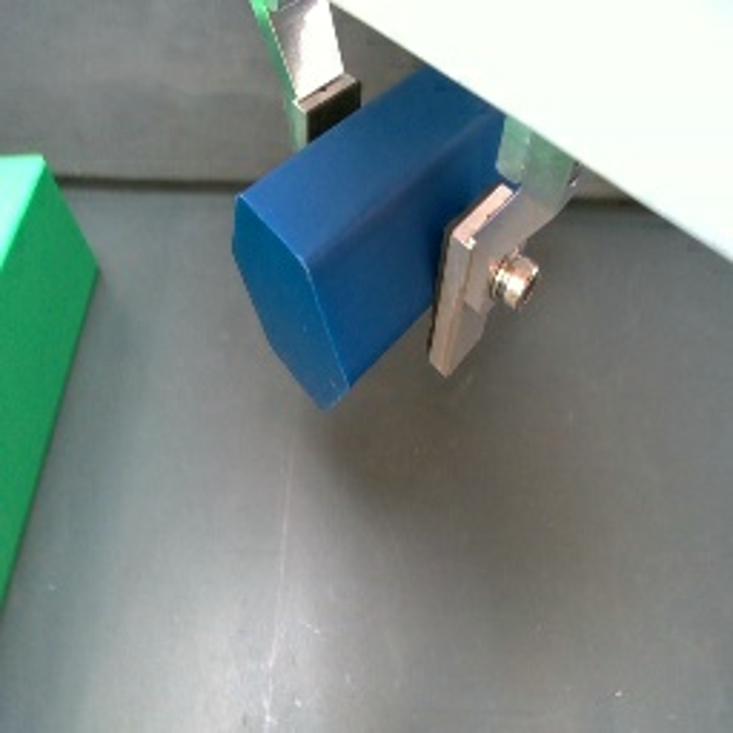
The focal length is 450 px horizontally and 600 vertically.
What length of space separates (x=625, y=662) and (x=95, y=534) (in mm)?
194

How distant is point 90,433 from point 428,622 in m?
0.151

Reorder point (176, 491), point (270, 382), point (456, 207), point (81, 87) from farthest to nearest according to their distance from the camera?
point (81, 87), point (270, 382), point (176, 491), point (456, 207)

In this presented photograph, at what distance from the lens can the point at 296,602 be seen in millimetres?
160

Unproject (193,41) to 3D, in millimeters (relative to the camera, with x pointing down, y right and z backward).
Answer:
(-133, -89, -239)

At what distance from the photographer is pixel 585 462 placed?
182mm

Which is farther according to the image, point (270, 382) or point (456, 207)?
point (270, 382)

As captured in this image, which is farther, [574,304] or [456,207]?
[574,304]

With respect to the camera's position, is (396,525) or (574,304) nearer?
(396,525)

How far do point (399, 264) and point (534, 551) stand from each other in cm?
10.0

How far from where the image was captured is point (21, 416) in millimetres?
173

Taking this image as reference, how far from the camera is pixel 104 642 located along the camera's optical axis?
0.507 feet

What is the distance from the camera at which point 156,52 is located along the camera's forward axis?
24.1cm

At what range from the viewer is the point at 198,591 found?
162mm

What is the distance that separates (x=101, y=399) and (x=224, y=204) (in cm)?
10.5

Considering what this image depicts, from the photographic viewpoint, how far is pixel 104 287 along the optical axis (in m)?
0.228

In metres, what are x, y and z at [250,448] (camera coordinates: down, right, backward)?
(0.024, -0.045, -0.187)

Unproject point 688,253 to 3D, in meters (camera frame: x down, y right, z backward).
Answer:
(-0.046, 0.173, -0.232)

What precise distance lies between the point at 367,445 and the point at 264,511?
0.150 ft

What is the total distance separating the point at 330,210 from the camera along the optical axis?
11.1 centimetres

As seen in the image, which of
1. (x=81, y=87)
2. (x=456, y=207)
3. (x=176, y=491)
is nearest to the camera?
(x=456, y=207)

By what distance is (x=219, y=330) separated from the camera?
21.4 centimetres

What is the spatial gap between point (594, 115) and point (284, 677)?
0.147m
